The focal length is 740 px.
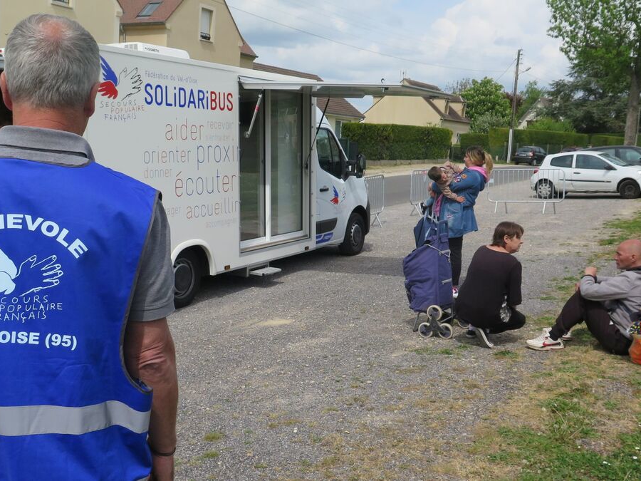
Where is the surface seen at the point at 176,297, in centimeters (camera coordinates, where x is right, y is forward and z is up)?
(-156, 799, -62)

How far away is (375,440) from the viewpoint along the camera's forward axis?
4515 millimetres

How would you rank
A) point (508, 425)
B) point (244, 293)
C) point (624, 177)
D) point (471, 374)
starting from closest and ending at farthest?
point (508, 425) → point (471, 374) → point (244, 293) → point (624, 177)

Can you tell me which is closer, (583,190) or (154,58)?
(154,58)

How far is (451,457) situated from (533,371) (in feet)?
6.08

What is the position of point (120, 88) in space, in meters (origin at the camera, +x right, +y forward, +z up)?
(-1.89, 6.94, 1.43)

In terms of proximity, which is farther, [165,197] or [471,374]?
[165,197]

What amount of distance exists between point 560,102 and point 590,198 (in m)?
60.8

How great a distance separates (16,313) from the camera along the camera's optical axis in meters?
1.59

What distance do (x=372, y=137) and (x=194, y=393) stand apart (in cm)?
3840

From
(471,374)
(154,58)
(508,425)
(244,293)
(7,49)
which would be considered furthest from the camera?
(244,293)

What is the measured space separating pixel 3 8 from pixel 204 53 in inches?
631

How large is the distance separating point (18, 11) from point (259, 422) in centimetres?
2350

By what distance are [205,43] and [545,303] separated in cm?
3378

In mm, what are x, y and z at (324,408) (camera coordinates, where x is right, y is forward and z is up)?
(26, 5033, -1144)

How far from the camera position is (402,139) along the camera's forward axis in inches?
1816

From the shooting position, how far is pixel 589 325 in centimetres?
632

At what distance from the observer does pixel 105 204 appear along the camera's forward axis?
5.21 feet

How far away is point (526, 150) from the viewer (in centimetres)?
5149

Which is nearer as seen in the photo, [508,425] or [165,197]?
[508,425]

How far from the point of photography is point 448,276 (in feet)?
22.9

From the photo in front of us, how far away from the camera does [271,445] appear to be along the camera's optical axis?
4.44m

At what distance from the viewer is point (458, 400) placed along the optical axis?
17.0 ft
